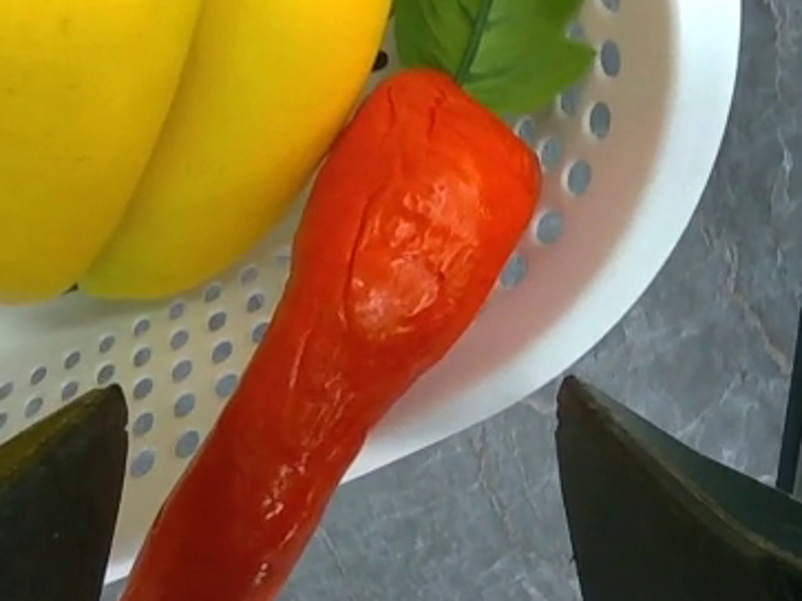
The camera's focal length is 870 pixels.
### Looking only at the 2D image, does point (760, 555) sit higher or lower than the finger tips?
Lower

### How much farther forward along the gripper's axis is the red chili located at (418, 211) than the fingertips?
Approx. 2.7 centimeters

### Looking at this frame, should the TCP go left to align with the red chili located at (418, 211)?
No

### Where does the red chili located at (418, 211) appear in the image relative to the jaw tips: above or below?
Above

